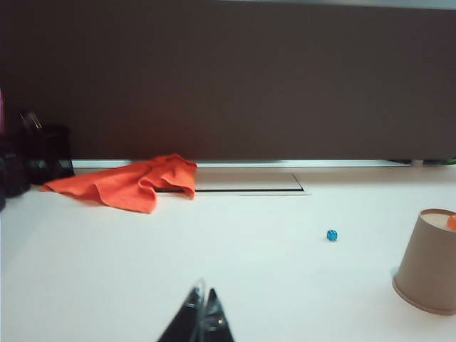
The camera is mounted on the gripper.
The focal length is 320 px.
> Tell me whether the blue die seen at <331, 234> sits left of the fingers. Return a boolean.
false
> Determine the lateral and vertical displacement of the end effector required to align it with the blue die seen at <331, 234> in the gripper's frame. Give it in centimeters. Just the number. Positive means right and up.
14.7, -22.8
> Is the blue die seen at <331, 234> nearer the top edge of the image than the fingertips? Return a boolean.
true
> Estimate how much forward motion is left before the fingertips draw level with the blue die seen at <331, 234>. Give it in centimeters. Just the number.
30.3
